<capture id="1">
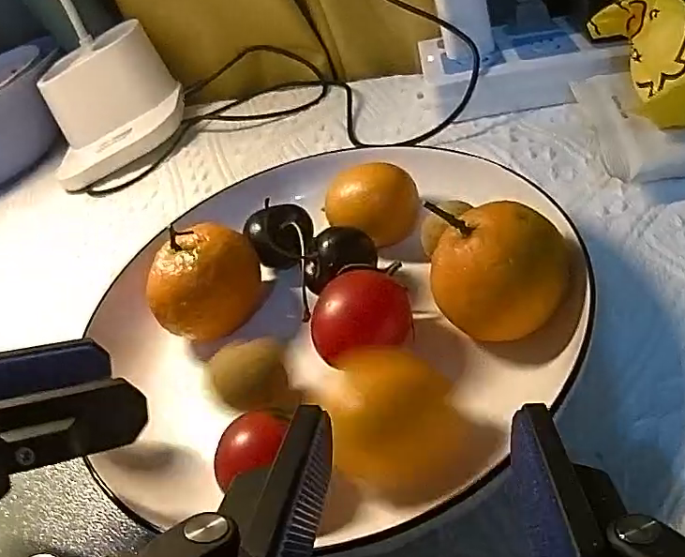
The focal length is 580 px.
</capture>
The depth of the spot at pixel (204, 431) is nineteen centimetres.
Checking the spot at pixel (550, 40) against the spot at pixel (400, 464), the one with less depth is the spot at pixel (400, 464).
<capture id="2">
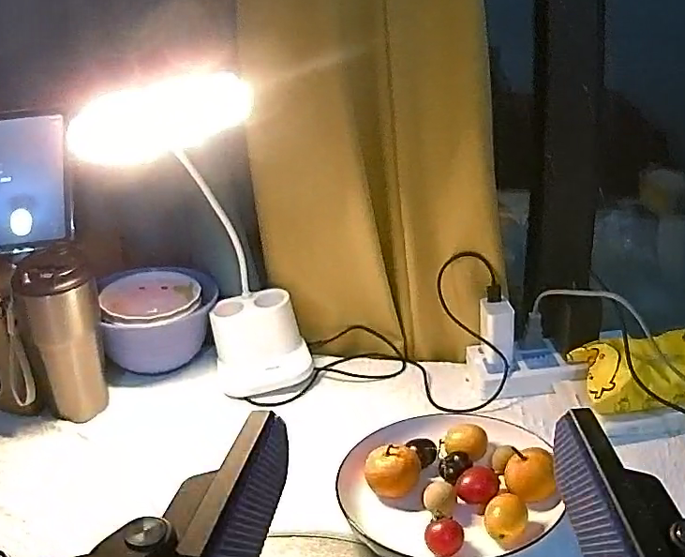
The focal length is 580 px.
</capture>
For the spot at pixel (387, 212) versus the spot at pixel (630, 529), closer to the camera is the spot at pixel (630, 529).
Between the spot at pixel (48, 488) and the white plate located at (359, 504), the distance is twenty-eight centimetres.
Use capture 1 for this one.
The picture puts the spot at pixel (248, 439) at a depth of fifteen centimetres.
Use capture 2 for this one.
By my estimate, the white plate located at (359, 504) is forty-one centimetres from the camera.
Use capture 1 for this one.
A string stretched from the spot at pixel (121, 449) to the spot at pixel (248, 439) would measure five centimetres.
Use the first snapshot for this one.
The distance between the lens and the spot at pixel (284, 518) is nine centimetres.
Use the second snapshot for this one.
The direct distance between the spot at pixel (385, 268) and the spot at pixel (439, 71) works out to twenty-one centimetres.
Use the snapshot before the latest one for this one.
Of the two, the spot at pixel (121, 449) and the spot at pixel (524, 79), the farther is the spot at pixel (524, 79).
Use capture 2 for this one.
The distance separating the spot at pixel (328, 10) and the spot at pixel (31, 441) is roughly forty-nine centimetres.
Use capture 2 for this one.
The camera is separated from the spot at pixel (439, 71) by forty-nine centimetres.
